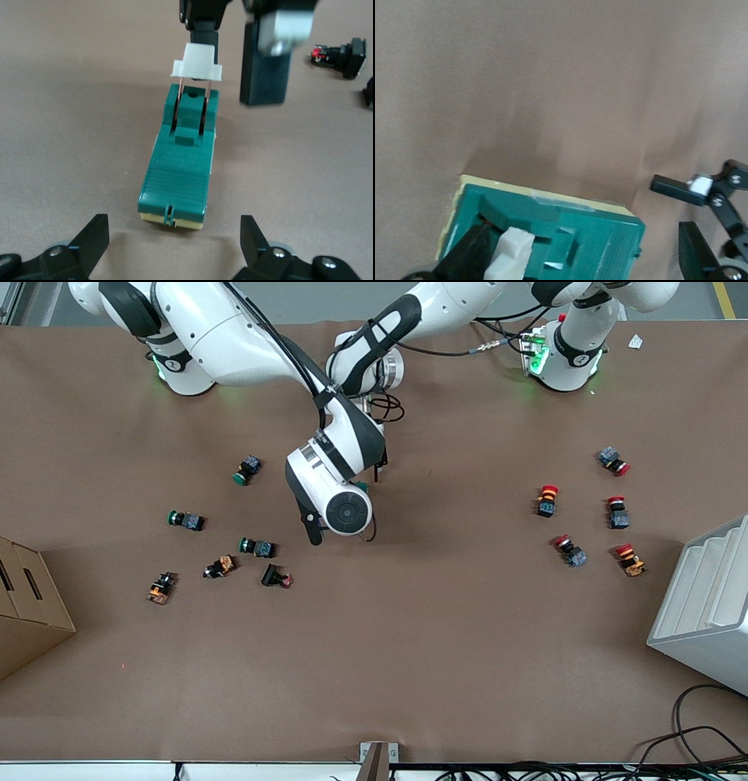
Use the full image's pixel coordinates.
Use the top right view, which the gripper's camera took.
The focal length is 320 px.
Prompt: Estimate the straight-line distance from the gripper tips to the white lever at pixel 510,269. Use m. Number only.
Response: 0.044

